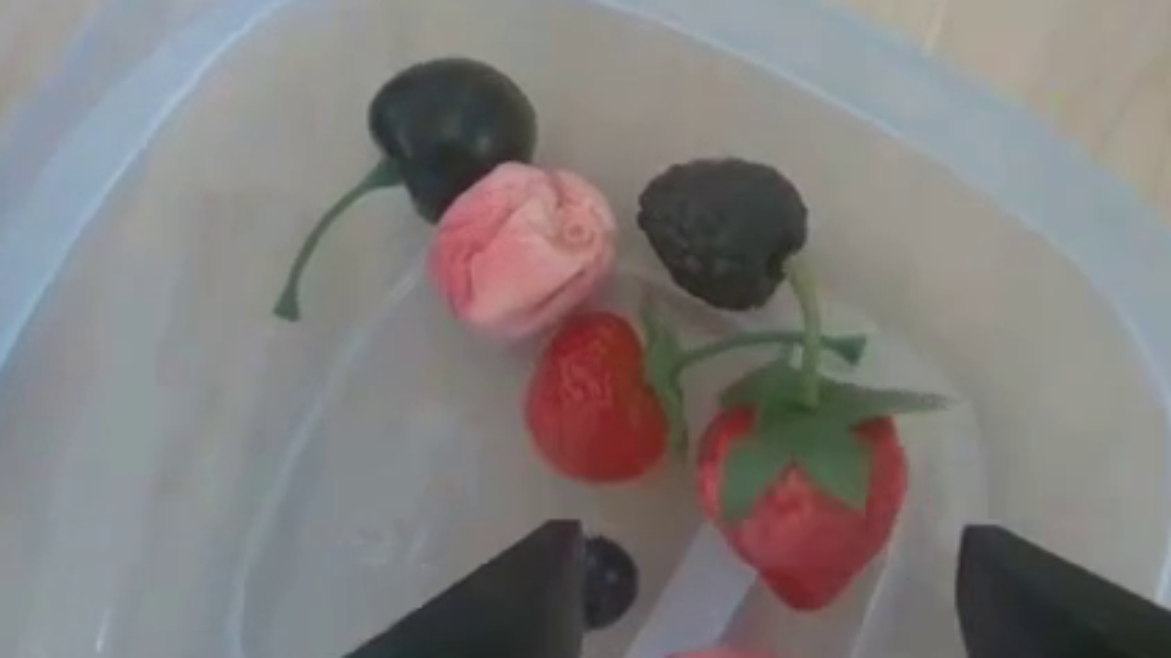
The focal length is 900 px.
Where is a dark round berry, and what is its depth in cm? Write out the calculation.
Location: (722, 206)
Opposite edges: (680, 288), (756, 165)
Apparent size = sqrt((756 - 680)^2 + (288 - 165)^2) = 145 px
Actual size ≈ 2.2 cm
Distance from the camera = focal length * actual size / apparent size = 900 * 2.2 / 145 = 13.7 cm
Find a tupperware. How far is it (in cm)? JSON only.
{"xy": [148, 484], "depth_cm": 16.3}
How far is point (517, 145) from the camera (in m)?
0.139
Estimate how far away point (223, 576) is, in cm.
16.1
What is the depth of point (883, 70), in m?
0.162
